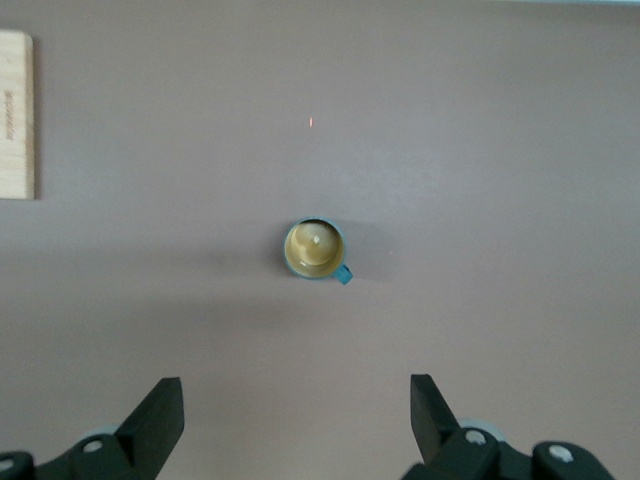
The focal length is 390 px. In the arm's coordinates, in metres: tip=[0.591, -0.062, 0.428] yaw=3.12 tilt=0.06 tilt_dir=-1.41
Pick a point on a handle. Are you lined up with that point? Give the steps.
Handle: at (343, 274)
Where the gripper would land: (315, 263)
Gap right in the image: about 0.040 m
Gap up in the image: about -0.014 m
Image right, in the arm's axes = (cos(yaw), sin(yaw)) = (cos(3.12), sin(3.12)) = (-1.000, 0.022)
Image up, in the arm's axes = (-sin(yaw), cos(yaw)) = (-0.022, -1.000)
Move = gap right * image right + gap up * image up = 0.040 * (-1.000, 0.022) + (-0.014) * (-0.022, -1.000) = (-0.040, 0.015) m
Target = tip + move = (0.591, -0.062) + (-0.040, 0.015) = (0.551, -0.047) m
Distance to move = sqrt((-0.040)^2 + 0.015^2) = 0.043 m
Lined up (within 0.02 m)? 0.043 >= 0.02, so no
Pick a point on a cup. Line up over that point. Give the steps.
Cup: at (314, 249)
Where the gripper would land: (315, 263)
Gap right in the image: about -0.001 m
Gap up in the image: about 0.022 m
Image right, in the arm's axes = (cos(yaw), sin(yaw)) = (cos(3.12), sin(3.12)) = (-1.000, 0.022)
Image up, in the arm's axes = (-sin(yaw), cos(yaw)) = (-0.022, -1.000)
Move = gap right * image right + gap up * image up = -0.001 * (-1.000, 0.022) + 0.022 * (-0.022, -1.000) = (0.001, -0.022) m
Target = tip + move = (0.591, -0.062) + (0.001, -0.022) = (0.592, -0.084) m
Distance to move = sqrt(0.001^2 + (-0.022)^2) = 0.022 m
Lined up to begin with (within 0.02 m)? 0.022 >= 0.02, so no
